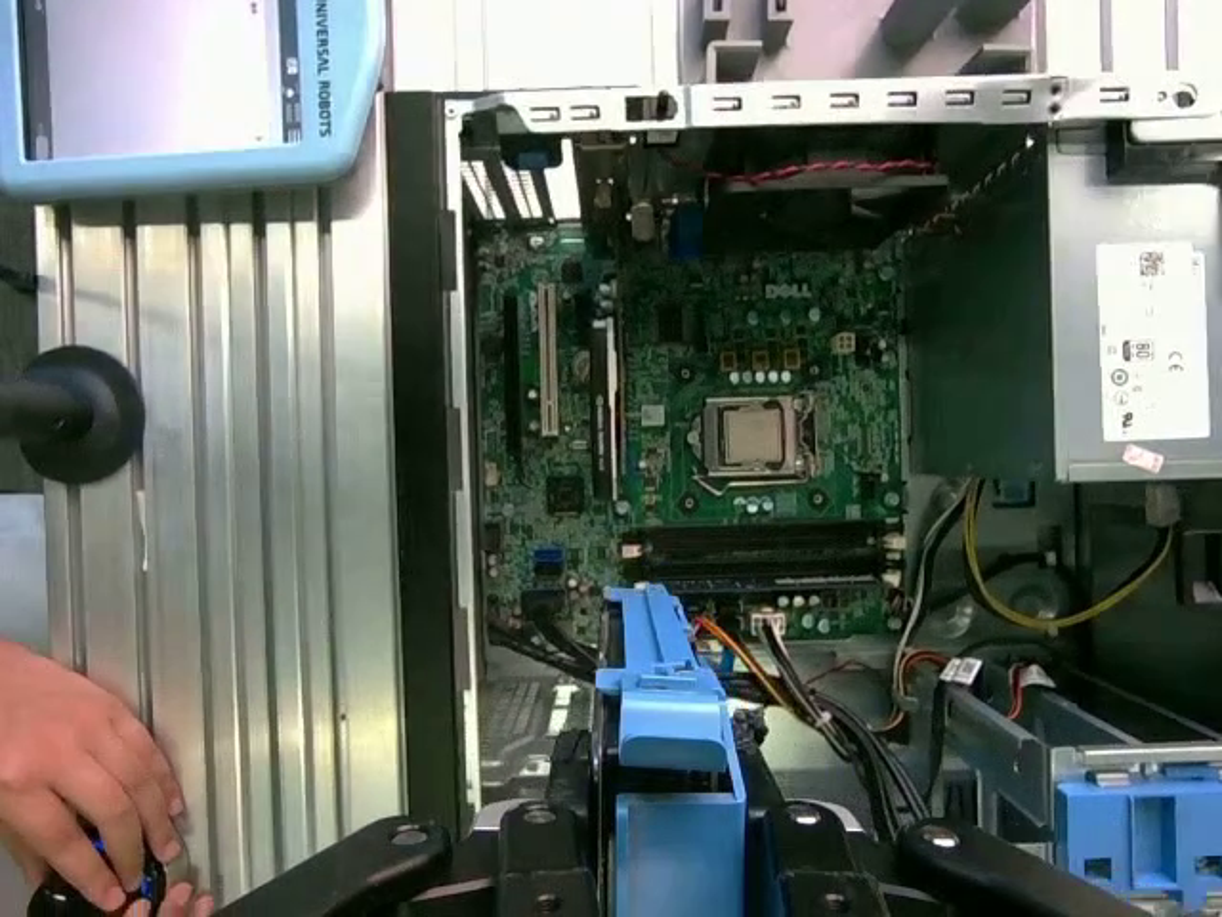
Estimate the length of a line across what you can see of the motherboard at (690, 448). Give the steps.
Actual size ~ 19.9 cm
Opposite edges: (689, 261), (692, 609)
Size in pixels = sqrt((692 - 689)**2 + (609 - 261)**2) = 348 px
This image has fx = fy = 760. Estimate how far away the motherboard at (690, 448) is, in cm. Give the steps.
Distance from the camera = focal length * actual size / size in pixels = 760 * 19.9 / 348 = 43.5 cm
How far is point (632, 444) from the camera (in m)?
0.439
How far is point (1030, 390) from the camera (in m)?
0.315
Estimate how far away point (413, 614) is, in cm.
28.2
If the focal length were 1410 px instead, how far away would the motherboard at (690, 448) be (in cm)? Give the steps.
Distance from the camera = focal length * actual size / size in pixels = 1410 * 19.9 / 348 = 80.6 cm
